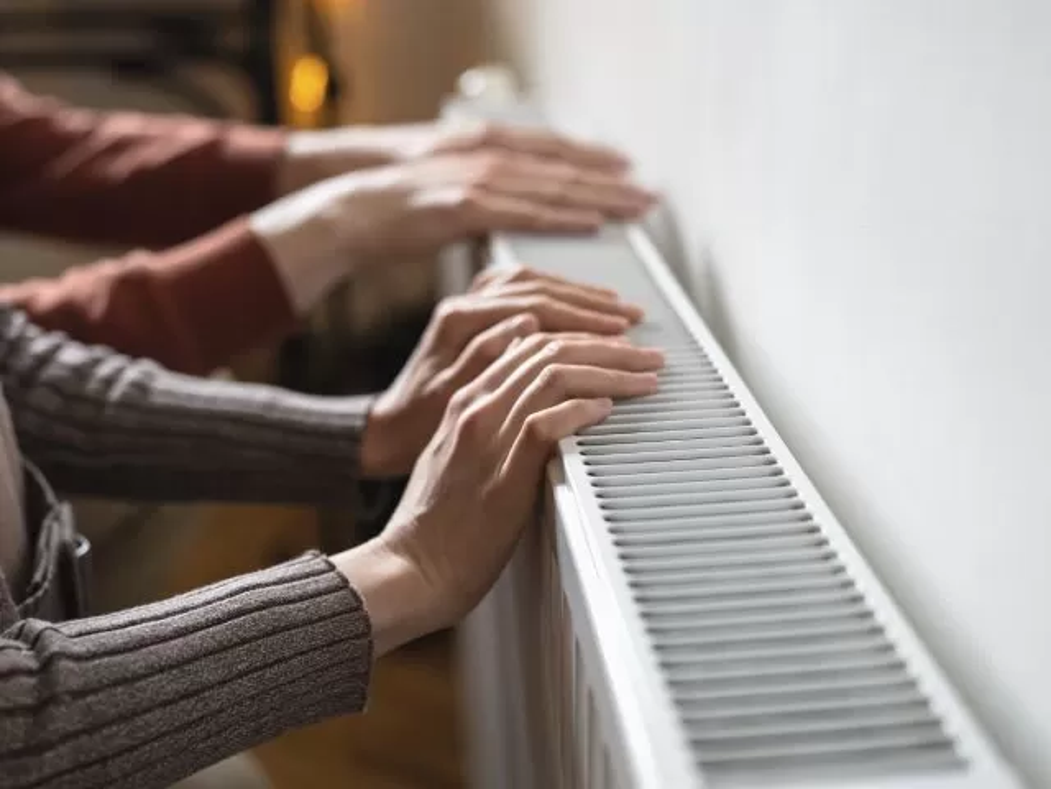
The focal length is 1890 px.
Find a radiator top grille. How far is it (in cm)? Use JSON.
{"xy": [739, 574], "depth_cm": 66.5}
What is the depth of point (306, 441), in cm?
88.8
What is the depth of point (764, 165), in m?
0.799
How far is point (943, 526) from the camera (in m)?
0.667
